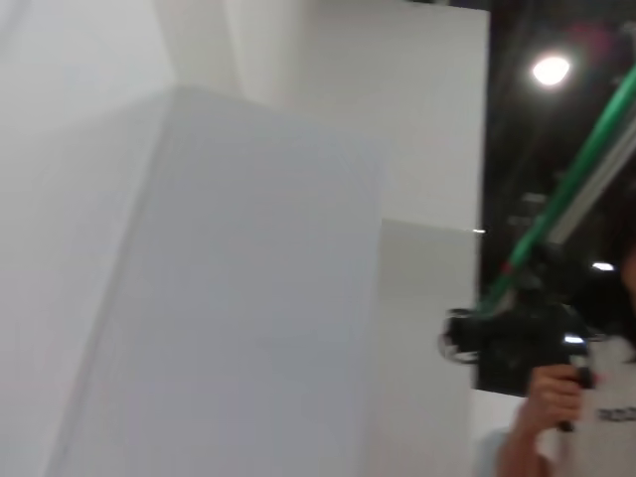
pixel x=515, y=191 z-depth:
5233 mm.
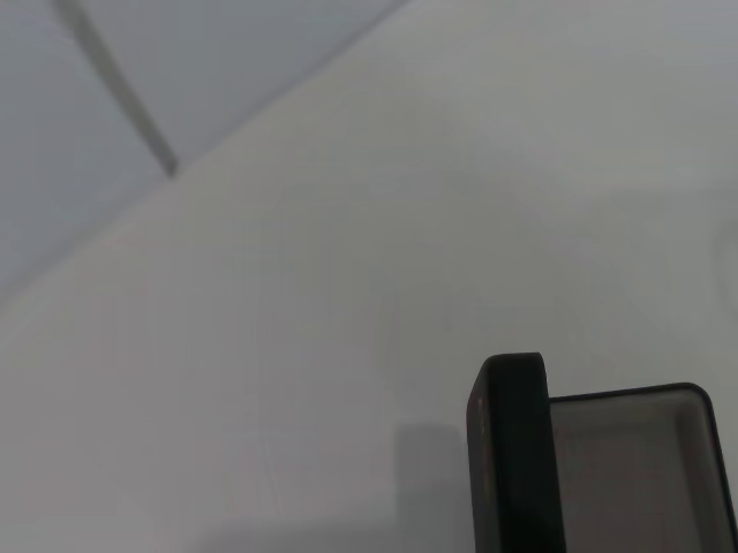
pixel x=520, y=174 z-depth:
407 mm.
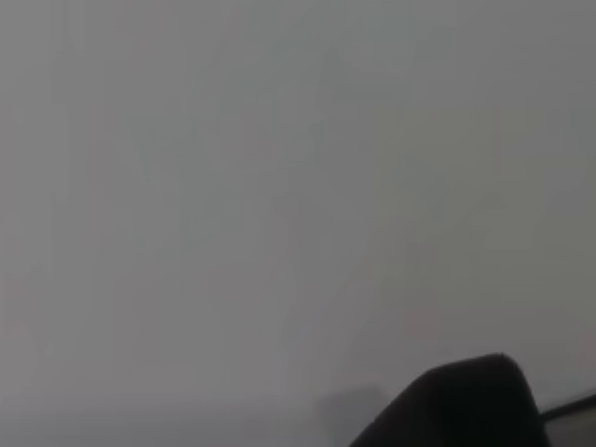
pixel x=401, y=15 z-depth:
346 mm.
